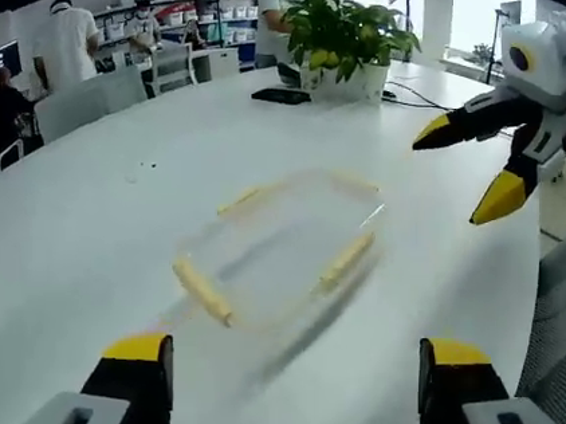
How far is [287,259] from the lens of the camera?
0.950ft

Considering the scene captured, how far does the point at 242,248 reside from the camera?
0.303 metres

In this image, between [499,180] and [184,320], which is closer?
[499,180]

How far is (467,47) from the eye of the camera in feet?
12.041

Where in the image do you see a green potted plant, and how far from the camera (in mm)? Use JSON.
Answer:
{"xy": [345, 36], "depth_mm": 636}

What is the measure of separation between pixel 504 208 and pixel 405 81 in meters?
1.141

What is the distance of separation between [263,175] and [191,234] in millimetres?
152

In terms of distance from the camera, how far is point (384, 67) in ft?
2.213

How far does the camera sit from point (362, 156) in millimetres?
469

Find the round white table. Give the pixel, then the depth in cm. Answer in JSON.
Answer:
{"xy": [62, 226], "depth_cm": 34.5}

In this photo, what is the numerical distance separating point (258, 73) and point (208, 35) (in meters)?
3.582

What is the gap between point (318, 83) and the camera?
0.779 metres

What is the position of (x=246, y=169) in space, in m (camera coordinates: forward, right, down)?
(0.442, -0.058, -0.066)

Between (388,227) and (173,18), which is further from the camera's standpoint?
(173,18)

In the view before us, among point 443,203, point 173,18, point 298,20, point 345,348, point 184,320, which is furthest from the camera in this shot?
point 173,18

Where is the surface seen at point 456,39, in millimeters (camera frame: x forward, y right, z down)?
(3749, 3135, -3173)

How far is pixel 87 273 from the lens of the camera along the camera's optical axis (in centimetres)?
27.3

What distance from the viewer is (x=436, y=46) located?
4.092m

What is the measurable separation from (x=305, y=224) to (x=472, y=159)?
15.50 inches
